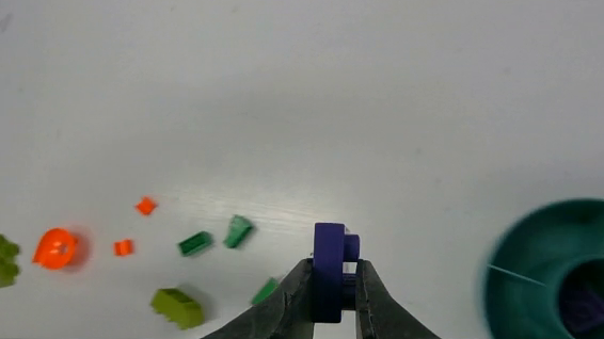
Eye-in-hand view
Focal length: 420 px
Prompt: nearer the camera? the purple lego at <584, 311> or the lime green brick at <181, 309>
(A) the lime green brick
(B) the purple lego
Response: (B) the purple lego

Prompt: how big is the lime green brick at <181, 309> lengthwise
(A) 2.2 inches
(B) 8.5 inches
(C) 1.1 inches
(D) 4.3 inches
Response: (A) 2.2 inches

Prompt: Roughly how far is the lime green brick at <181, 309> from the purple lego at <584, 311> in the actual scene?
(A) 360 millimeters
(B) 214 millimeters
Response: (A) 360 millimeters

